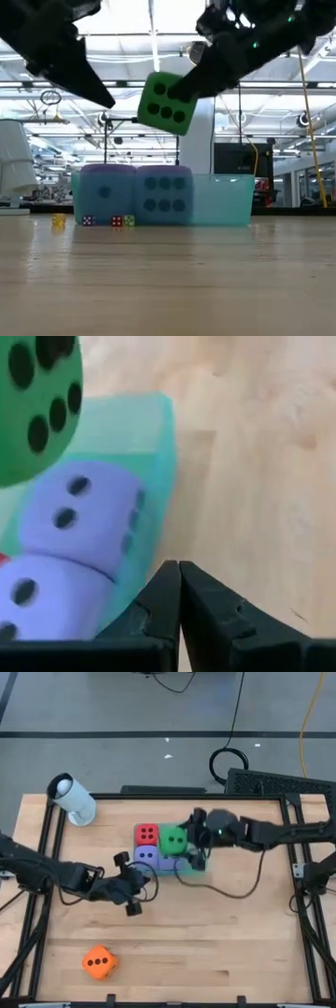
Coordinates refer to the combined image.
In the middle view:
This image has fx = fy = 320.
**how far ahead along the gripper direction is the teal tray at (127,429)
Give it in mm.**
232

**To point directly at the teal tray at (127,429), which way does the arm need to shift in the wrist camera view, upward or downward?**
up

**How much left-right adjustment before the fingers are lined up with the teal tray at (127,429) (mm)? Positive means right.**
-32

